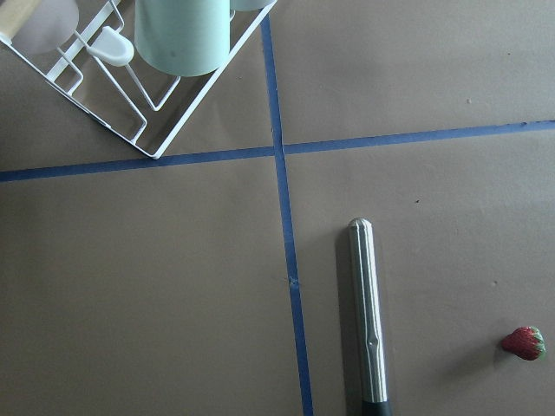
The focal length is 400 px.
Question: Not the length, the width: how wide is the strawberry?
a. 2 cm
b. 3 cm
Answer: b

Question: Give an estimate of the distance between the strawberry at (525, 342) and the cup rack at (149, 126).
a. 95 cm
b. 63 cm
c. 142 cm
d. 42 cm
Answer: d

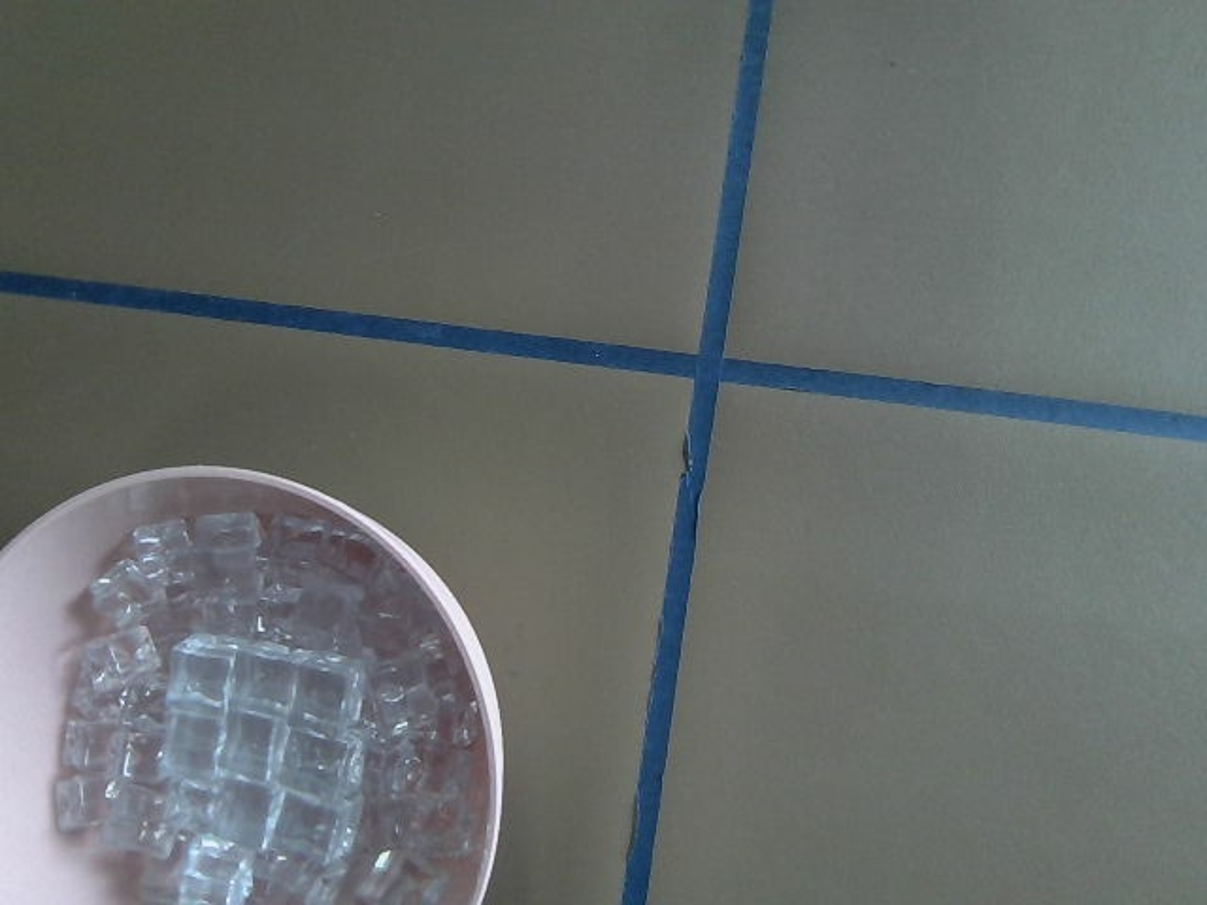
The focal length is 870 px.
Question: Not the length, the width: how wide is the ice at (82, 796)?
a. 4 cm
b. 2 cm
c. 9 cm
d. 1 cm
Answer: b

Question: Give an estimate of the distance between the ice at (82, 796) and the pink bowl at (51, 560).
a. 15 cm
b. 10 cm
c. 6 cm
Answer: b

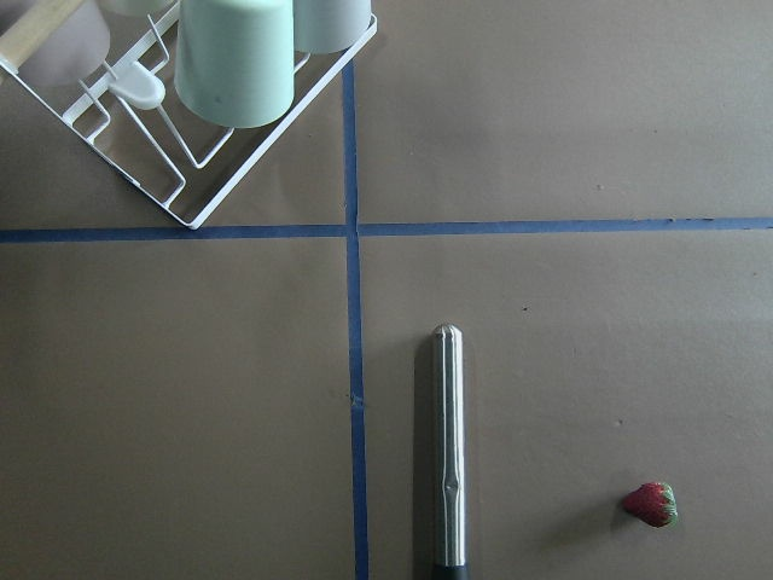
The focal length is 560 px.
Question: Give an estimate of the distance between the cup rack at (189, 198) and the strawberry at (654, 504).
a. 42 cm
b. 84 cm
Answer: a

